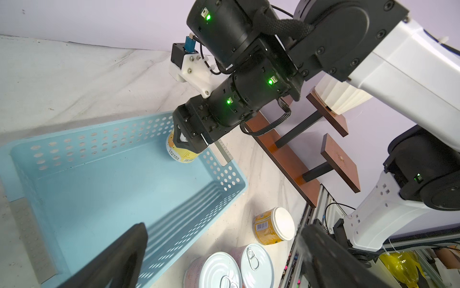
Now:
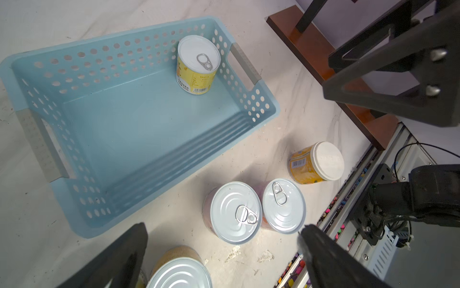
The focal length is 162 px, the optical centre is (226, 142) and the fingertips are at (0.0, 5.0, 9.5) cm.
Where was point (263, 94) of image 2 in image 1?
[235, 171]
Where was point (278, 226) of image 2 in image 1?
out of view
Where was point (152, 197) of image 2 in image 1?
[151, 283]
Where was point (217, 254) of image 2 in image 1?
out of view
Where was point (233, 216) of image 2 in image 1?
out of view
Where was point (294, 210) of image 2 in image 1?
[265, 273]
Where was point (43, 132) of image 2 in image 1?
[36, 223]
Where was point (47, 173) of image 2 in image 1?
[39, 272]
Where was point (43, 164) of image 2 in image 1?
[36, 262]
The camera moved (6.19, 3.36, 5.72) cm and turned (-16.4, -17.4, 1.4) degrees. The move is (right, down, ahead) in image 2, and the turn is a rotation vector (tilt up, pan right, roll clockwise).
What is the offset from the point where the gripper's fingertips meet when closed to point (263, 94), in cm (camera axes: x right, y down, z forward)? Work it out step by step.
Same point in image 1: (235, 171)
Lens distortion: small, but non-square pixels can throw off triangulation
Estimated depth ≈ 27.7 cm
Right of the camera ≈ 6.5 cm
Down from the camera ≈ -7.6 cm
From the fingertips = (right, down, depth) - fingertips = (6.5, -7.6, 27.7) - (0.0, 5.0, 9.5) = (6.5, -12.6, 18.2) cm
If I closed now, would that point be between the fingertips? no
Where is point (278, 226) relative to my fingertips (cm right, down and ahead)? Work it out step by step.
Same point in image 1: out of view, so can't triangulate
Estimated depth ≈ 23.2 cm
Right of the camera ≈ 7.6 cm
Down from the camera ≈ 11.3 cm
From the fingertips = (right, down, depth) - fingertips = (7.6, 11.3, 23.2) - (0.0, 5.0, 9.5) = (7.6, 6.3, 13.7) cm
If I closed now, would that point be between the fingertips? no
